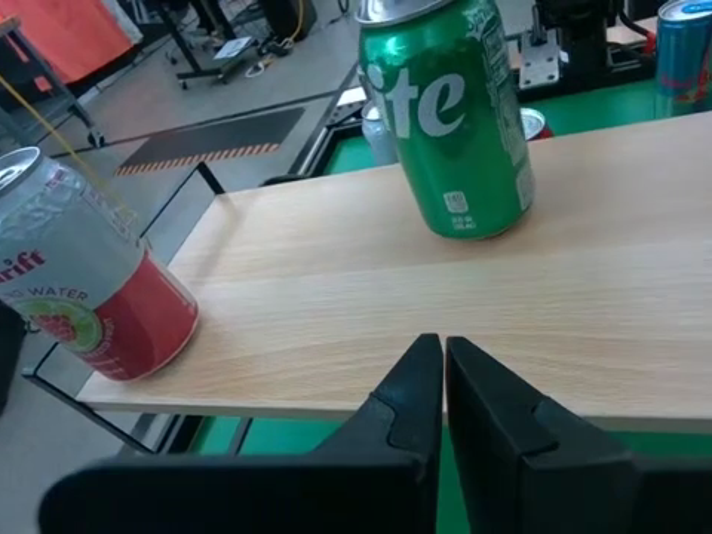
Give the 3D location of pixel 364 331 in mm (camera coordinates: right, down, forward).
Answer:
(5, 33, 246)

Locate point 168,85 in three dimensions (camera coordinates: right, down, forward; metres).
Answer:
(-1.703, -1.661, 4.556)

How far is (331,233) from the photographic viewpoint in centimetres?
32.0

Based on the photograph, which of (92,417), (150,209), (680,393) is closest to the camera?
(680,393)

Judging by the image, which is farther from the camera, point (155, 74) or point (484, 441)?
point (155, 74)

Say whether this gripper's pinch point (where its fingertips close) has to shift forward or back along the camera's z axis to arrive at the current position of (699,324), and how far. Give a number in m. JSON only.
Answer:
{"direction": "forward", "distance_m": 0.071}

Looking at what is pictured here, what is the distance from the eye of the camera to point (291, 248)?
325 millimetres

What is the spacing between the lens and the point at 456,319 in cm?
22.9

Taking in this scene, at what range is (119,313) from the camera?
0.255 m

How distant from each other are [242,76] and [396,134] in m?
4.172

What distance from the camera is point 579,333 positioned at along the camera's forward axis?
0.197 m

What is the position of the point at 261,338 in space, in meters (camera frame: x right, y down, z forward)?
(-0.051, 0.040, 0.271)

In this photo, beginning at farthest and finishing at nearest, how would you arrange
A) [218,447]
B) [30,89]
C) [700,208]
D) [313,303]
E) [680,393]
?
[30,89], [218,447], [313,303], [700,208], [680,393]

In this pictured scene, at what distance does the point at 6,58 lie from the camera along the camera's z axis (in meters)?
3.574

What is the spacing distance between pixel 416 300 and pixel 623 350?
0.101 metres

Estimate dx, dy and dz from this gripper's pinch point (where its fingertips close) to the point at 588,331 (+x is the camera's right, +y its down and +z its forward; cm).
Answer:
(7.9, 0.7, 8.8)

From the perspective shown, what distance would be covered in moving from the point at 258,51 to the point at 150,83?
1.282 metres

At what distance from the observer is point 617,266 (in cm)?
21.4

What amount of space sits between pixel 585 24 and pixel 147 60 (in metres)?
5.839

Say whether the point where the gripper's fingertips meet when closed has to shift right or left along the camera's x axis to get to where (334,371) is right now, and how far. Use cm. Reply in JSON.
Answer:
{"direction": "left", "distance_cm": 3.0}

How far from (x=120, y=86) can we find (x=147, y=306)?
567.4 cm

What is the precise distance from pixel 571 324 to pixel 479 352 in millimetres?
129

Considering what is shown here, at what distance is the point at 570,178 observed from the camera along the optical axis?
0.886ft

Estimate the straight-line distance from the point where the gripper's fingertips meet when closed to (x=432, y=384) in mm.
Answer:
31

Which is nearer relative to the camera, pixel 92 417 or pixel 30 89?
pixel 92 417

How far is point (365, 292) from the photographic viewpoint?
10.49 inches

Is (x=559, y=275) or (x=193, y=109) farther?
(x=193, y=109)
